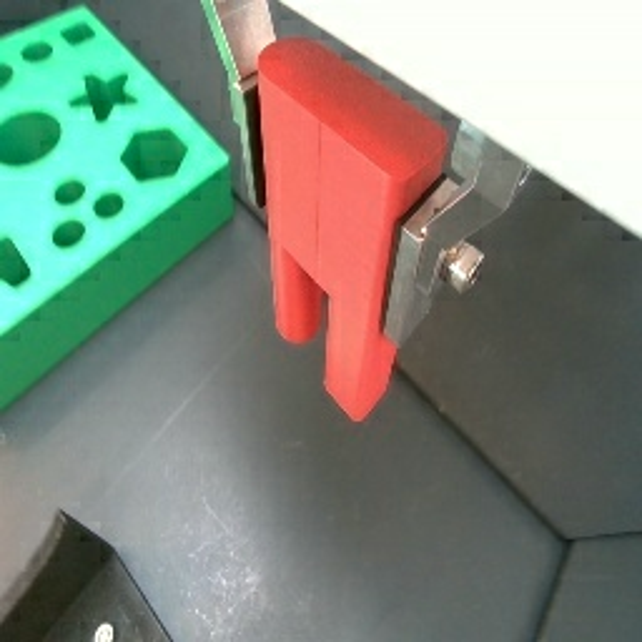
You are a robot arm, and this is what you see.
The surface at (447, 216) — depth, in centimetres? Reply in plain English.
The surface at (447, 216) lies at roughly 10.5 centimetres from the camera.

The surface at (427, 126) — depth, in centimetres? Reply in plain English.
The surface at (427, 126) lies at roughly 11.3 centimetres from the camera.

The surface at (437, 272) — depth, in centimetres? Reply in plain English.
The surface at (437, 272) lies at roughly 11.6 centimetres from the camera.

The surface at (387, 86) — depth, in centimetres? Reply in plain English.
The surface at (387, 86) lies at roughly 29.9 centimetres from the camera.

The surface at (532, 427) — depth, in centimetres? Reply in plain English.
The surface at (532, 427) lies at roughly 26.9 centimetres from the camera.

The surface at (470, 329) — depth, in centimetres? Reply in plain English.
The surface at (470, 329) lies at roughly 28.3 centimetres from the camera.

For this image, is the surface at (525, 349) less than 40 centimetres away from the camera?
Yes.

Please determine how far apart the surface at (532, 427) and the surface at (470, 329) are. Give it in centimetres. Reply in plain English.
The actual distance between the surface at (532, 427) and the surface at (470, 329) is close to 6.5 centimetres.

